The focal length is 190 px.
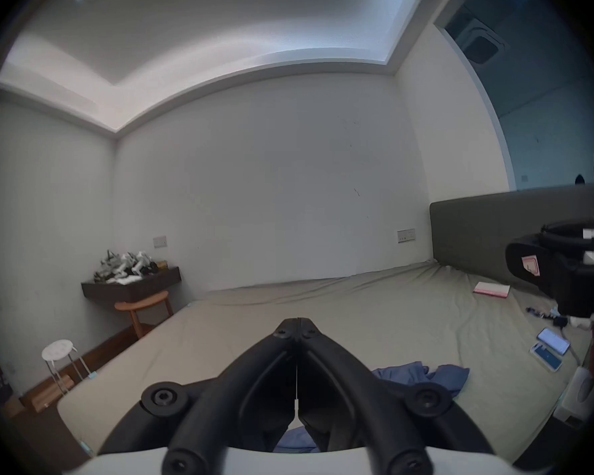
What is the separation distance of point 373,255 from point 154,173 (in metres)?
2.146

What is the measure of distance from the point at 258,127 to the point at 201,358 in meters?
1.608

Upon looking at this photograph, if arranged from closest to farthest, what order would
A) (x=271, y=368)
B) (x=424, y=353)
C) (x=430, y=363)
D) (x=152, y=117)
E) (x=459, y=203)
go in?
(x=271, y=368), (x=430, y=363), (x=424, y=353), (x=459, y=203), (x=152, y=117)

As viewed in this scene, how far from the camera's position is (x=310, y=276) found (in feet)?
4.811

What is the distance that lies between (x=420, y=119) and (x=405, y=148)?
12.38 inches

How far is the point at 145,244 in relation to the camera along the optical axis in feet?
4.948

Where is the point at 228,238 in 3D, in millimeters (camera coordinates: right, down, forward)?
(-551, 4, 1469)

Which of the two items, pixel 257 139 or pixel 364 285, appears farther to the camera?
pixel 257 139

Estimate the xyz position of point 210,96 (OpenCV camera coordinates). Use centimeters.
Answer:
(-82.7, -135.8, 137.2)

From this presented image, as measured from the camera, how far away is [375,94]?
4.370 feet

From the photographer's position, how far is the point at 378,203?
1.408 m

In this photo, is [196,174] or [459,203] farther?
[196,174]

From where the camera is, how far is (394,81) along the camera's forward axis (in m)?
1.304

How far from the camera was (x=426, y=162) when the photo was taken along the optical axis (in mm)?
1308

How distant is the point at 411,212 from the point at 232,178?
150.2cm

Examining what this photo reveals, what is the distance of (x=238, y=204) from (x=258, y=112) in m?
0.820

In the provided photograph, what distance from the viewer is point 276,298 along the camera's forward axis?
118.9 centimetres

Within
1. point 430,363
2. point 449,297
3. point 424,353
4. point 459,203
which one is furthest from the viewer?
point 459,203

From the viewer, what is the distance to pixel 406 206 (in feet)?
4.584

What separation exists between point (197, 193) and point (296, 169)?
2.830 ft

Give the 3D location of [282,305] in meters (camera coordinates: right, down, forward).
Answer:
(-0.084, 0.404, 1.075)

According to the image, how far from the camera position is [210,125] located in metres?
1.399

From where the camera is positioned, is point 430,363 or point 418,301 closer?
point 430,363
